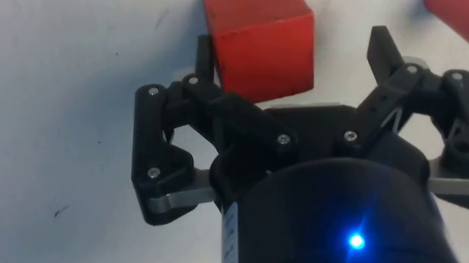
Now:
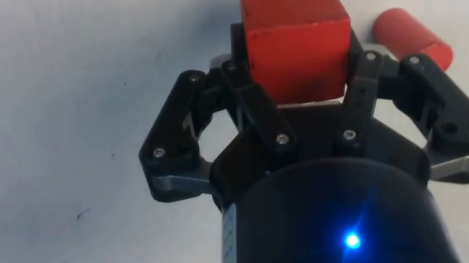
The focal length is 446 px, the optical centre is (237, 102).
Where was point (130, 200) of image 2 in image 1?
[121, 195]
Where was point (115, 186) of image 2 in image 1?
[104, 178]
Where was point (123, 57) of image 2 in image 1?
[115, 21]
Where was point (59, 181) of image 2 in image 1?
[35, 172]
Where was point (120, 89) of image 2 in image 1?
[111, 62]
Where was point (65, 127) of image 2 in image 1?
[42, 108]
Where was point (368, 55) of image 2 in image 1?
moved
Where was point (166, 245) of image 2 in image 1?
[161, 244]
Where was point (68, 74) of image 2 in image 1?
[46, 41]
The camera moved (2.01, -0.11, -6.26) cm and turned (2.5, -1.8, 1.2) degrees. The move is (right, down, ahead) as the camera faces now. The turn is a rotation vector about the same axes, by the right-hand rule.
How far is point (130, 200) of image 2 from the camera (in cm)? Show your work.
In image 1: (121, 195)
Lens distortion: small
Without the rotation = (121, 195) rotated by (-2.5, 1.8, -1.2) degrees = (137, 217)
Disparity in y = 217 - 200 = 17 px
Pixels from centre = 217 - 102 = 115 px
Depth = (focal length * move down - pixels from centre * move ahead) / disparity = (446 * (-0.11) - 115 * (-6.26)) / 17 = (-49.06 - (-719.9)) / 17 = 670.84 / 17 = 39.5 cm
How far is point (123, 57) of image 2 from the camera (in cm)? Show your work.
In image 1: (115, 21)
Lens distortion: small
Without the rotation = (115, 21) rotated by (-2.5, 1.8, -1.2) degrees = (129, 44)
Disparity in y = 44 - 57 = -13 px
Pixels from centre = 44 - 102 = -58 px
Depth = (focal length * move down - pixels from centre * move ahead) / disparity = (446 * (-0.11) - (-58) * (-6.26)) / (-13) = (-49.06 - 363.08) / (-13) = -412.14 / (-13) = 31.7 cm
